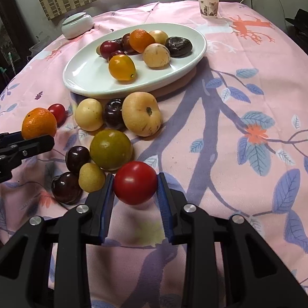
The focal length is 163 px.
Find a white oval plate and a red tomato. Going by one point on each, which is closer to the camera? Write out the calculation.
White oval plate: at (83, 80), depth ≈ 26.6 cm
Red tomato: at (135, 182), depth ≈ 10.6 cm
Compare the depths: 10.6 < 26.6
Closer: red tomato
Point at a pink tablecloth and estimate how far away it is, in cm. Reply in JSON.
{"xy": [257, 91], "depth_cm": 16.6}
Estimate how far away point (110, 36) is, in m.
0.32
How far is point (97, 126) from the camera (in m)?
0.18
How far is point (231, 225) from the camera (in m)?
0.06
